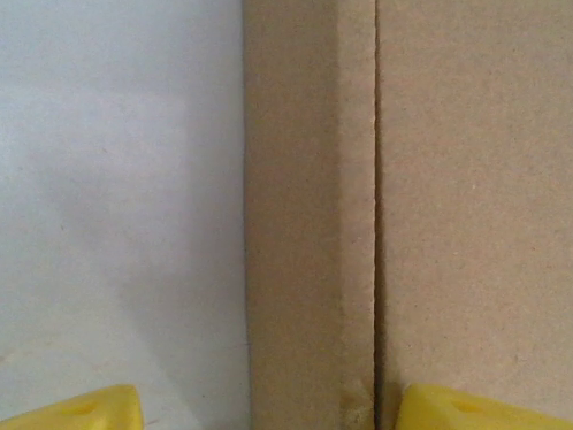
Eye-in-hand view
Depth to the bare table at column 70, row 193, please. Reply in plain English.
10.7 centimeters from the camera.
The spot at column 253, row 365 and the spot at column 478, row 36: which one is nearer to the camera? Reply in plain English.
The spot at column 478, row 36.
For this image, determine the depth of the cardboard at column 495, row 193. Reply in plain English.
It's 10.0 centimeters away.
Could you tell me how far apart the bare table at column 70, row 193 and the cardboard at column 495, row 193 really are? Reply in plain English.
Best guess: 9.7 centimeters.
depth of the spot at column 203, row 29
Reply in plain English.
12.1 centimeters, roughly.
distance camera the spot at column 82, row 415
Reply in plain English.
The camera is 7.3 centimeters from the spot at column 82, row 415.
